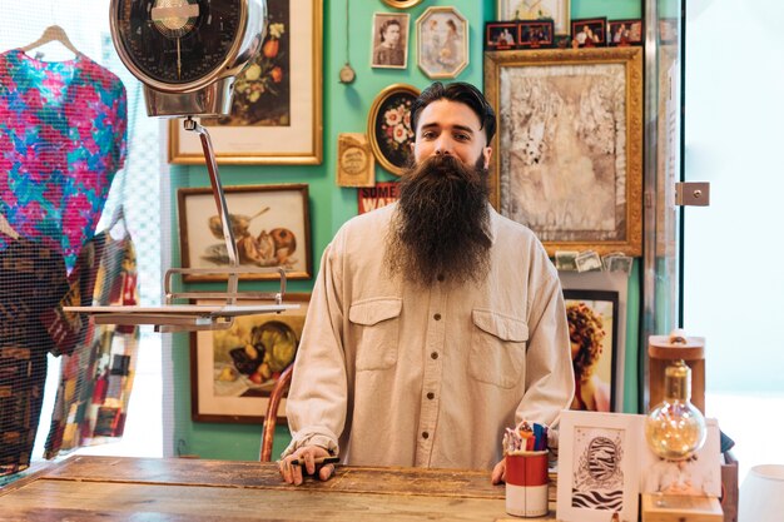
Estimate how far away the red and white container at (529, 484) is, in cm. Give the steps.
Edge pixels: (527, 451), (527, 518)
Real size ~ 11.9 cm
Apparent size = 518 - 451 = 67 px
Focal length ~ 960 px
Distance from the camera = focal length * real size / apparent size = 960 * 11.9 / 67 = 170.5 cm
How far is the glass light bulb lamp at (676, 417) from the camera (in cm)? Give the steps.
Edge pixels: (666, 367), (692, 457)
Real size ~ 14.3 cm
Apparent size = sqrt((692 - 666)**2 + (457 - 367)**2) = 94 px
Distance from the camera = focal length * real size / apparent size = 960 * 14.3 / 94 = 146.0 cm
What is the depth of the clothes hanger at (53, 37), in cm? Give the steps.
Edge pixels: (21, 48), (80, 52)
Real size ~ 18.8 cm
Apparent size = sqrt((80 - 21)**2 + (52 - 48)**2) = 59 px
Distance from the camera = focal length * real size / apparent size = 960 * 18.8 / 59 = 305.9 cm
